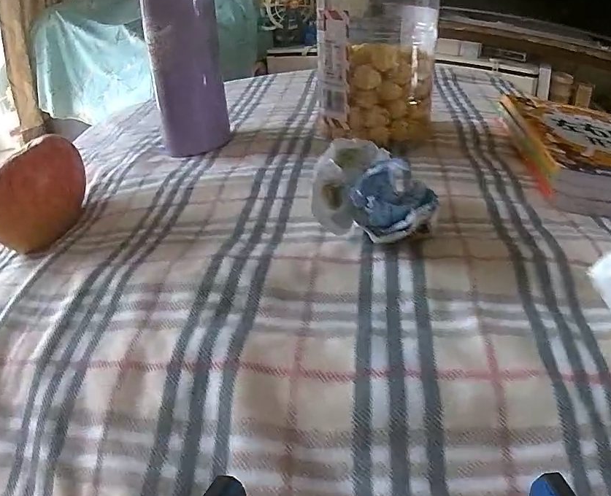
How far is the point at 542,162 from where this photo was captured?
0.904 feet

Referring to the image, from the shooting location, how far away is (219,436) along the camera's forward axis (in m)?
0.146

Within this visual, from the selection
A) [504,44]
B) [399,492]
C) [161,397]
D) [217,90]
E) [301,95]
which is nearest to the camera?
[399,492]

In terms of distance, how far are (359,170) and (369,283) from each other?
0.063 metres

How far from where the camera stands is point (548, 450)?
4.86 inches

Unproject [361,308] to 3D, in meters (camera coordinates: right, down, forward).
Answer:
(0.024, 0.026, 0.191)

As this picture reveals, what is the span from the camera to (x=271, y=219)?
26.2cm

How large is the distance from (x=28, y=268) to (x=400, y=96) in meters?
0.287

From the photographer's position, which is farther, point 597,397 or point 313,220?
point 313,220

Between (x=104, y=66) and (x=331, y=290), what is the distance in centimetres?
183.8

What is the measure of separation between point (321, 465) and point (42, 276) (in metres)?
0.218

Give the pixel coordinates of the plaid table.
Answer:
[307, 373]

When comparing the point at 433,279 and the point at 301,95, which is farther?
the point at 301,95

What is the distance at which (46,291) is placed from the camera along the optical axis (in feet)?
0.778

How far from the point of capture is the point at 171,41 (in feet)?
1.087

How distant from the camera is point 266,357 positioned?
17.3cm

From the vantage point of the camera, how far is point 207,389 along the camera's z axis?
16.4cm

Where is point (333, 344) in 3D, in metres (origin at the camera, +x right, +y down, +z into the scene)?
(0.011, 0.038, 0.175)
